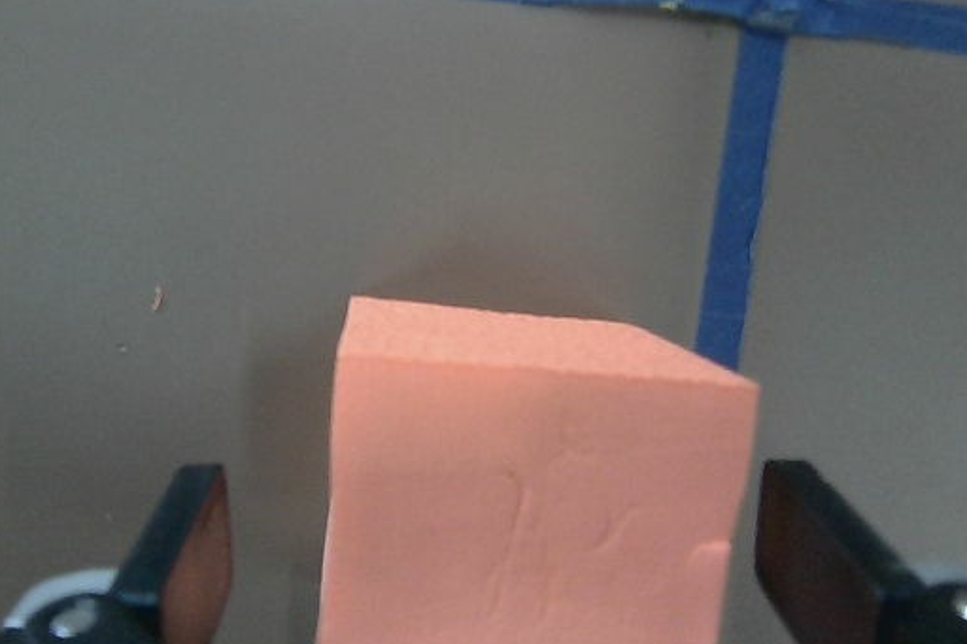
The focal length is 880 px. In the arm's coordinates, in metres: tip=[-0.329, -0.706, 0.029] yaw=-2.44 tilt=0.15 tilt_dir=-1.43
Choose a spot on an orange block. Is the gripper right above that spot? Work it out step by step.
Orange block: pixel (539, 473)
Spot straight below the gripper: (490, 491)
Gap right in the image ~ 0.003 m
Gap up in the image ~ 0.013 m
Image right, in the arm's axes = (cos(yaw), sin(yaw)) = (cos(-2.44), sin(-2.44)) = (-0.764, -0.645)
Image up, in the arm's axes = (-sin(yaw), cos(yaw)) = (0.645, -0.764)
Move = gap right * image right + gap up * image up = 0.003 * (-0.764, -0.645) + 0.013 * (0.645, -0.764) = (0.006, -0.012) m
Target = tip + move = (-0.329, -0.706) + (0.006, -0.012) = (-0.323, -0.718) m
Length of the move = sqrt(0.006**2 + (-0.012)**2) = 0.013 m
Lined up (within 0.02 m)? 0.013 < 0.02, so yes
